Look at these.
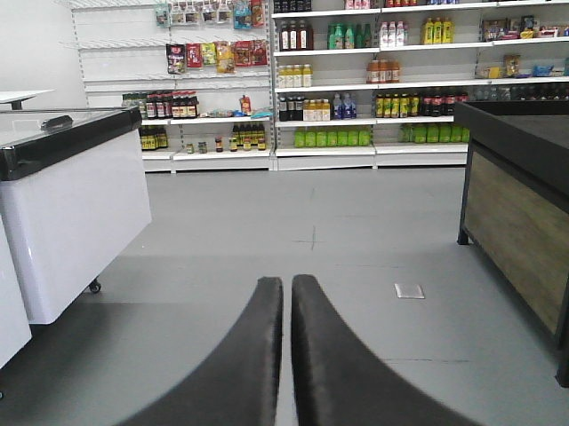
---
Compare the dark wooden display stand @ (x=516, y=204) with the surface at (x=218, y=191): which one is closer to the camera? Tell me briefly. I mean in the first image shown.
It looks like the dark wooden display stand @ (x=516, y=204) is nearer.
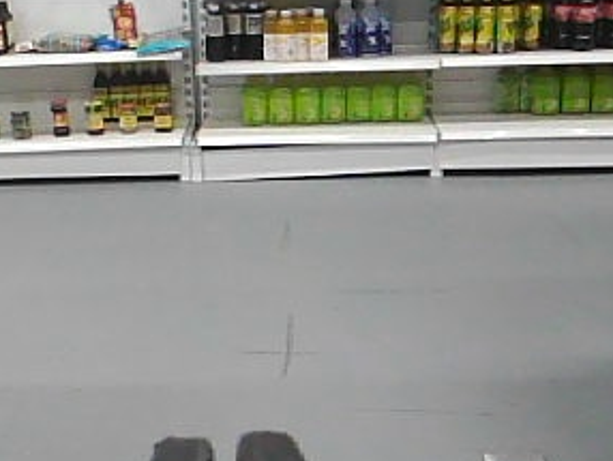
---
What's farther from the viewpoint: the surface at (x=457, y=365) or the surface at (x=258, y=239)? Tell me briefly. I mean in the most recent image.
The surface at (x=258, y=239), it's more distant.
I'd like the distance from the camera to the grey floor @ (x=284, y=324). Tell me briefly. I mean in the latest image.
The grey floor @ (x=284, y=324) sits about 2.62 m away.
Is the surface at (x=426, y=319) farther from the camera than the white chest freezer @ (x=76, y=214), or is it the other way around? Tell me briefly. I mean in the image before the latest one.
The surface at (x=426, y=319).
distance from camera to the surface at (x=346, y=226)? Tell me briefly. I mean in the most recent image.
3.36 m or so.
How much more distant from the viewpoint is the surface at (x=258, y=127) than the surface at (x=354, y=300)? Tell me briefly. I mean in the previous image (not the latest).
Approximately 2.24 m.
